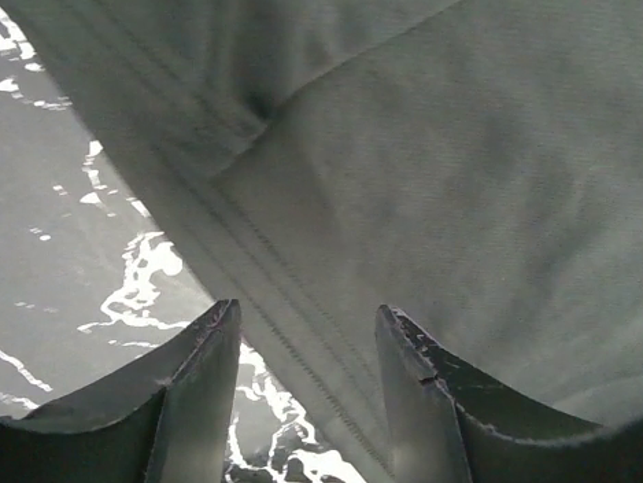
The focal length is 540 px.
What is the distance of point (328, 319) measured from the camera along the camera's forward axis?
0.194m

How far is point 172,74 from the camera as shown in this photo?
0.147 meters

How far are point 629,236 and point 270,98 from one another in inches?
5.08

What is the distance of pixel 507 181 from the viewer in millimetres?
169

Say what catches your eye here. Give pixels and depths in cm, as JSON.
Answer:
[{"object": "shirt", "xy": [491, 118], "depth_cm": 15.9}]

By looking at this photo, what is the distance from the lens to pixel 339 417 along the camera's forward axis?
221 mm

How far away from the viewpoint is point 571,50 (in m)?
0.149

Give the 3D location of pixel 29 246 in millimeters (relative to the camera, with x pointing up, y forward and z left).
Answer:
(-2, 172, 95)

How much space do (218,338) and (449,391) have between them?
0.173 feet

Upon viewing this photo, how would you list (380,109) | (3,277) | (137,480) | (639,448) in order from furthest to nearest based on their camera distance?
(3,277), (380,109), (137,480), (639,448)

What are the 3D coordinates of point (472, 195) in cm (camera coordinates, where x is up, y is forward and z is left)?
(1.5, 17.1, -4.8)

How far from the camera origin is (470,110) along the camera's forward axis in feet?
0.515

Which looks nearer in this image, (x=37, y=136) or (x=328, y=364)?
(x=37, y=136)

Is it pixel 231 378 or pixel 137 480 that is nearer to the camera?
pixel 137 480

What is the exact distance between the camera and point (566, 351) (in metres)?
0.208

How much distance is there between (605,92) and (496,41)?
1.47 inches

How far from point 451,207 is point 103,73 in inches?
4.38

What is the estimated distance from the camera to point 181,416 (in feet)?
0.284
